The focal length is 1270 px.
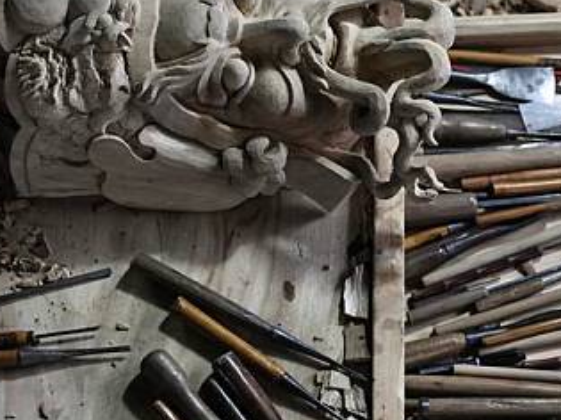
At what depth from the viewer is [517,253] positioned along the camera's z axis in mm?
2662

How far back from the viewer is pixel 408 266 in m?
2.57

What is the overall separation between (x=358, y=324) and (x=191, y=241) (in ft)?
1.15

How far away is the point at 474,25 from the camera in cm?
282

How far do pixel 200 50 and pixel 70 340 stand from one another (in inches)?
22.6

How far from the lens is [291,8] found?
2.30 m

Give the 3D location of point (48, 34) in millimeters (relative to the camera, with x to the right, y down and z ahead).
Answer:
(-406, -307, 2221)

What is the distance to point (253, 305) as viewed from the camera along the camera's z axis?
92.8 inches

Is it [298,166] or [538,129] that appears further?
[538,129]

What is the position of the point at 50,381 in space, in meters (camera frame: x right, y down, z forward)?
(-0.41, 0.31, 2.26)

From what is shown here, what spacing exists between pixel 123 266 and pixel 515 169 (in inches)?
34.4

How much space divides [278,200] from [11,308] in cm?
55

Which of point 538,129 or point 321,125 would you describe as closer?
point 321,125

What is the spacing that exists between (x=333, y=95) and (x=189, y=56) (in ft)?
0.85

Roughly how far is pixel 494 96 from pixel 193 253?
2.65ft

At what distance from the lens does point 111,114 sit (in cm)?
221

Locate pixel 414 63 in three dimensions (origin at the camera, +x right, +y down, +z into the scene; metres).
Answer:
(0.23, -0.25, 2.22)

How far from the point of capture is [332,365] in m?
2.31

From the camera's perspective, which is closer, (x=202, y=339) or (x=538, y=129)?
(x=202, y=339)

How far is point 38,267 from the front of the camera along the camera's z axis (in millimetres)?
2331

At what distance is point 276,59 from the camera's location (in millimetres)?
2221
